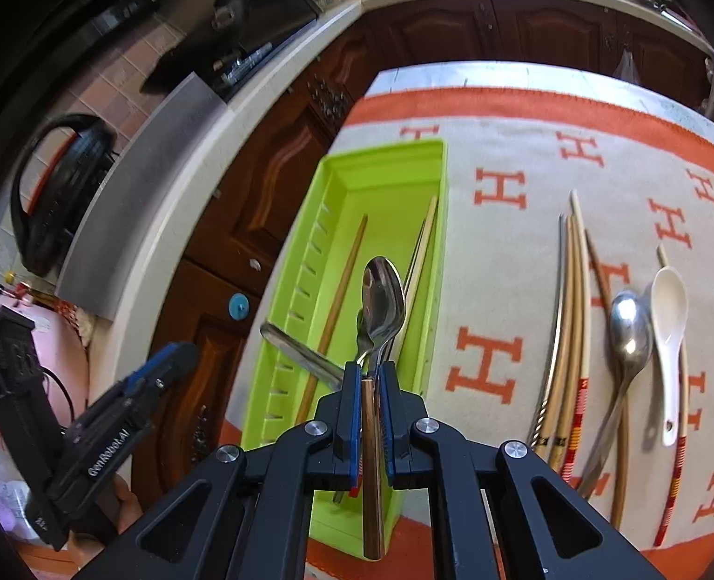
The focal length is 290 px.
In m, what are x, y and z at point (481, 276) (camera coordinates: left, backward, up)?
(-0.091, -0.194, 0.010)

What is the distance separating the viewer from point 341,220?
26.9 centimetres

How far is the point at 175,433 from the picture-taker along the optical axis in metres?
0.298

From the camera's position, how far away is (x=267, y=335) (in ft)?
0.635

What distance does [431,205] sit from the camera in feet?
0.739

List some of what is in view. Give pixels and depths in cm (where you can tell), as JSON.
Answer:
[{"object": "lime-green slotted tray", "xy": [387, 167], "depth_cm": 24.1}, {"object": "cloth", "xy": [494, 271], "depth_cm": 19.0}, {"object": "white spoon", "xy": [669, 318]}, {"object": "knife", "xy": [299, 350], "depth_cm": 19.4}, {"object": "steel spoon", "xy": [382, 299], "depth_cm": 14.0}]

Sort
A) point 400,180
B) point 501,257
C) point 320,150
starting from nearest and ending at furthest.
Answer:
point 501,257, point 400,180, point 320,150

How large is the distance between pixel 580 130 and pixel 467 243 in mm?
201

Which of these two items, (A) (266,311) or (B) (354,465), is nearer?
(B) (354,465)

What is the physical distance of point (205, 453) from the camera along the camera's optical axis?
335 millimetres

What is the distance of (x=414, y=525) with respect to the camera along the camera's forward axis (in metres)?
0.142

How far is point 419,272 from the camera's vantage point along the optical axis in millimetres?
209

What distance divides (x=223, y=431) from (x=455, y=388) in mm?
225

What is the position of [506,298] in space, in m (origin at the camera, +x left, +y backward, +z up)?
(-0.104, -0.180, -0.005)

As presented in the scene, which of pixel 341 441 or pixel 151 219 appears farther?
pixel 151 219

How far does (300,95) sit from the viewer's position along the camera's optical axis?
1.394ft

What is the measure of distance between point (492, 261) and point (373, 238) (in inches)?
4.04

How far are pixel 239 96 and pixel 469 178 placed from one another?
379 millimetres
